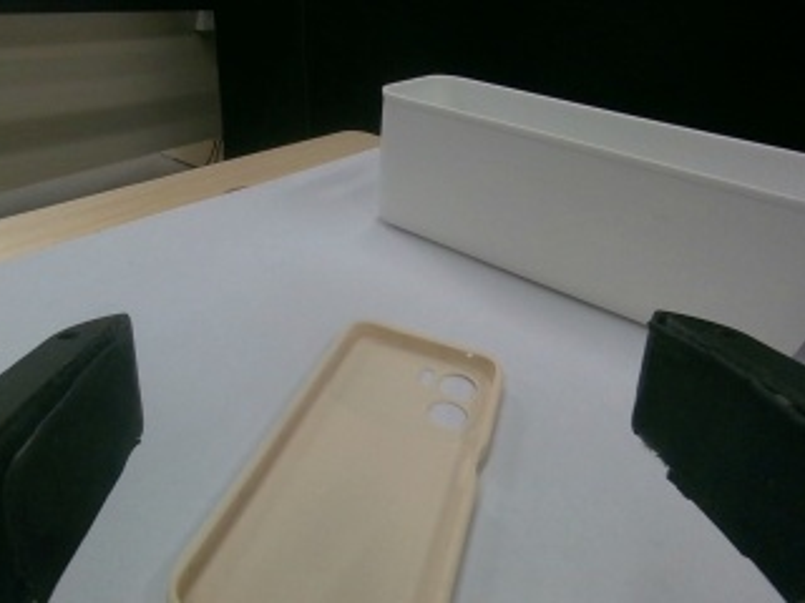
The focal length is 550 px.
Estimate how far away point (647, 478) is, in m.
0.23
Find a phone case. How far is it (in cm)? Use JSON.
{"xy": [338, 526], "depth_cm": 19.5}
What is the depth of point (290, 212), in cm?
40.7
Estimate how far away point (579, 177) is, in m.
0.30
